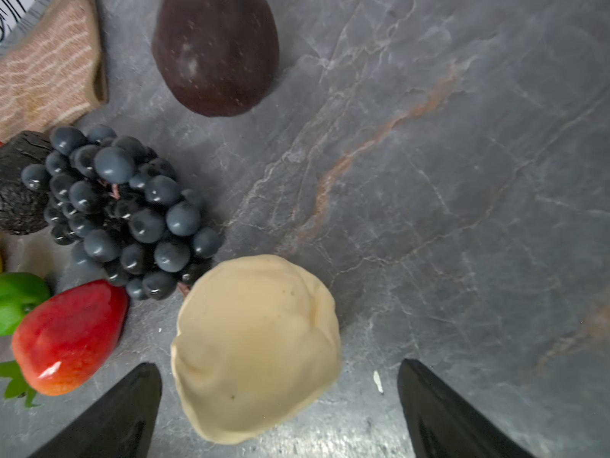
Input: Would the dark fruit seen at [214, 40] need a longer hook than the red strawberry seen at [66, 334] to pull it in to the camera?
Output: No
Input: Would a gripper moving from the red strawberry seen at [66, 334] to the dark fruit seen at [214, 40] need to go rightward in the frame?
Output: Yes
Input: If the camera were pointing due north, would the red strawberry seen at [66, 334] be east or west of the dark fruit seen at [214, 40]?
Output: West
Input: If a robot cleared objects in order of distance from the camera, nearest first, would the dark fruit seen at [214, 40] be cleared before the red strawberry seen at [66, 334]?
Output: Yes
